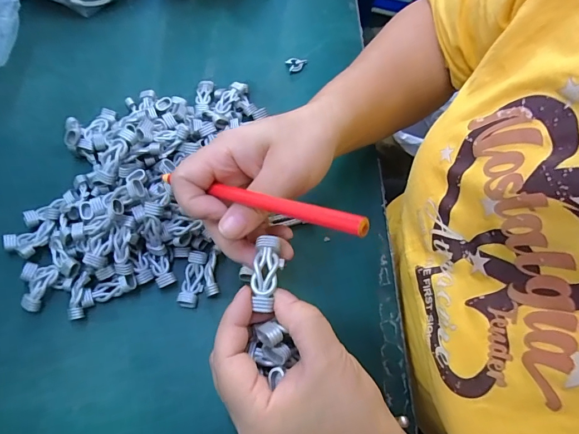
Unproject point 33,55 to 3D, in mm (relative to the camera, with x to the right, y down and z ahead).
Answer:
(-276, -175, 402)

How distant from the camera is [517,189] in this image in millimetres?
181

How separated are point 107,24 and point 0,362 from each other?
1.159 feet

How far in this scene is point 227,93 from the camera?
36.6 centimetres

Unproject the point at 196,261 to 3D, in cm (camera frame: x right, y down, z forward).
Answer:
(-7.7, 3.7, 30.6)

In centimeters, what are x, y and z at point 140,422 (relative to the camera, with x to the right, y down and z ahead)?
(-10.8, 14.8, 26.9)

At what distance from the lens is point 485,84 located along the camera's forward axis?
0.22 m

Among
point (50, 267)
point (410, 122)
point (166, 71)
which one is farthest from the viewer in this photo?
point (166, 71)

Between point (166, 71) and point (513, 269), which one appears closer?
point (513, 269)

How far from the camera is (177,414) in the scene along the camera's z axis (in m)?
0.27

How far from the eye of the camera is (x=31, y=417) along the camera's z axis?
26.6 centimetres

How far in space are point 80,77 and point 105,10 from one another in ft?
0.31

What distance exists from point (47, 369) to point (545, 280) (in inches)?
12.93

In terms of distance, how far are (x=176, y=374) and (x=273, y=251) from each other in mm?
137

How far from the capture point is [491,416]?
17.3 centimetres

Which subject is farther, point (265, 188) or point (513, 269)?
point (265, 188)

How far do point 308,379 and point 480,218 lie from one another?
0.418 ft

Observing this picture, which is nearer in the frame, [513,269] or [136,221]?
[513,269]

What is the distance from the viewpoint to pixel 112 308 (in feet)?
0.98

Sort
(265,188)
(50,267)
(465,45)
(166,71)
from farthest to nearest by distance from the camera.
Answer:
(166,71)
(50,267)
(465,45)
(265,188)

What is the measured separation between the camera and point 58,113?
375 millimetres

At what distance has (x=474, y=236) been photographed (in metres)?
0.21

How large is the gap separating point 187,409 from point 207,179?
0.17m
